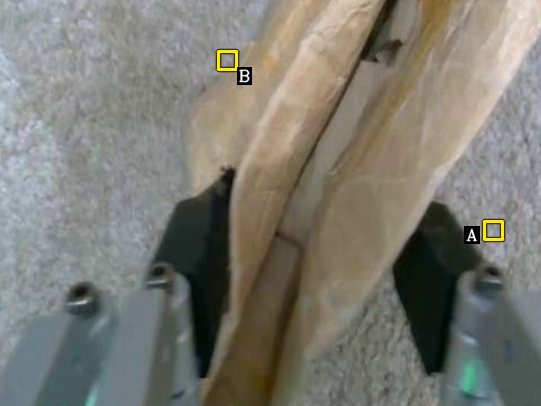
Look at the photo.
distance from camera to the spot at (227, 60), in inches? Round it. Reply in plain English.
Estimated at 5 inches.
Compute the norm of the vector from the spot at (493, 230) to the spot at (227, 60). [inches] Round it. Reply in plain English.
It comes to 4 inches.
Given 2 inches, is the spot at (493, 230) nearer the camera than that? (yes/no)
no
